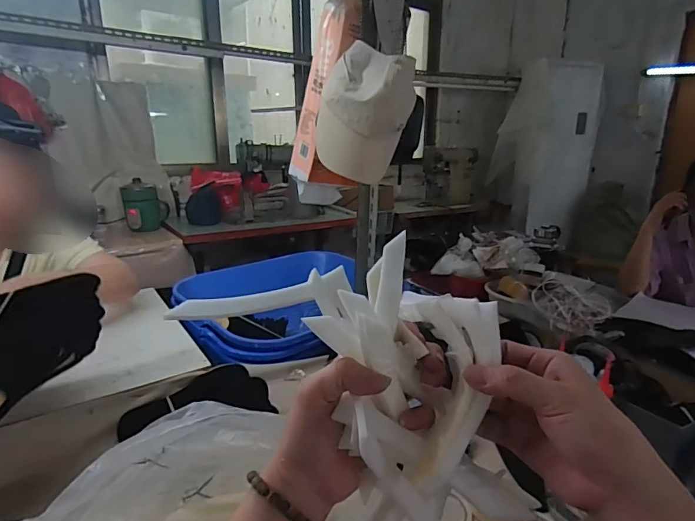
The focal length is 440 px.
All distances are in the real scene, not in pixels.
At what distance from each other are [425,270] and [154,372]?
783mm

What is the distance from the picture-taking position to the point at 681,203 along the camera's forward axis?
1.19 m

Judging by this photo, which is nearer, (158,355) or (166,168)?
(158,355)

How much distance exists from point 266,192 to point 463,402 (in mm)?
2186

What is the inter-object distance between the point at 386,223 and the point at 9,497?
6.769 ft

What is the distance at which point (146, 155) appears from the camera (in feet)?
7.42

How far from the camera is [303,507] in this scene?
301 millimetres

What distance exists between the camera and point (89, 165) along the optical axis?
2105mm

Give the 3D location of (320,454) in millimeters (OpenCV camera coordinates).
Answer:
(-17, 131, 298)

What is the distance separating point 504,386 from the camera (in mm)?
274

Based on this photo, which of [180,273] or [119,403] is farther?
[180,273]

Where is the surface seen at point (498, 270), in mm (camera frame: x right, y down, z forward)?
(427, 29, 1209)

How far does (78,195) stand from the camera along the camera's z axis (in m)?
1.23

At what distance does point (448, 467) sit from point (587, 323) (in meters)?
0.88

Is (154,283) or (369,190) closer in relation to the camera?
(369,190)

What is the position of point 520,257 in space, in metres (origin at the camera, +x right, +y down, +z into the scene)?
(0.481, -0.009, 1.191)

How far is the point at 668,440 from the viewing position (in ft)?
2.15

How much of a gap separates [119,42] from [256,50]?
57.0cm

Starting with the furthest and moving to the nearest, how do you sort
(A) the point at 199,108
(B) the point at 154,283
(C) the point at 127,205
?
(A) the point at 199,108 > (C) the point at 127,205 > (B) the point at 154,283

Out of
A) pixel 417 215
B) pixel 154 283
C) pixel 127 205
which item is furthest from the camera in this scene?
pixel 417 215

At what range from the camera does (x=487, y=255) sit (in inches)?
48.59

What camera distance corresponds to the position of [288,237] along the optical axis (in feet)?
7.99

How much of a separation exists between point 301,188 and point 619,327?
81.8 cm
